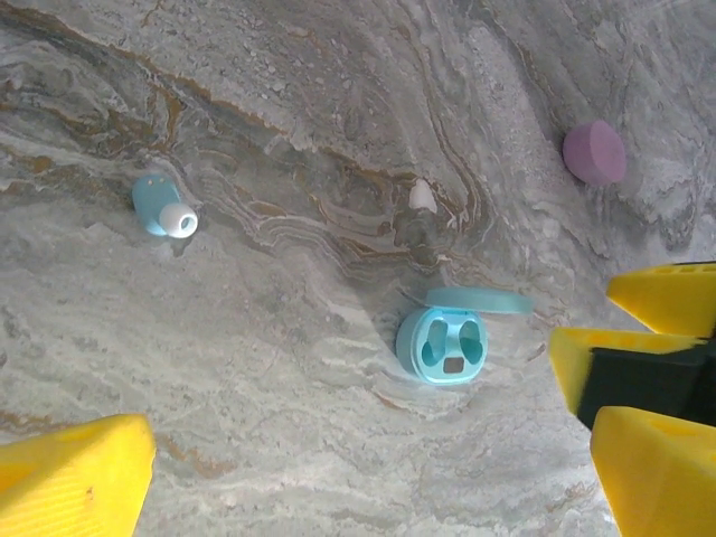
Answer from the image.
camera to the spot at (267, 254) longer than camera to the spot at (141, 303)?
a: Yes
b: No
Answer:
a
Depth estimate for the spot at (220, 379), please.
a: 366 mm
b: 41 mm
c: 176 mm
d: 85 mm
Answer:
c
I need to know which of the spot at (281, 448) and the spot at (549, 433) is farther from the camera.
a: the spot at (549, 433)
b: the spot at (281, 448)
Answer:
a
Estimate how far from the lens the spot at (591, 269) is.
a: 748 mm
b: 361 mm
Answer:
b
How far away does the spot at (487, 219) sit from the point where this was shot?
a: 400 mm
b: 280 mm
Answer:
b
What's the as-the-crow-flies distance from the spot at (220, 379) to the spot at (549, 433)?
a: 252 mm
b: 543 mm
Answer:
a
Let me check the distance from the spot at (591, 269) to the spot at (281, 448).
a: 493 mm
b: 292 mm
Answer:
b
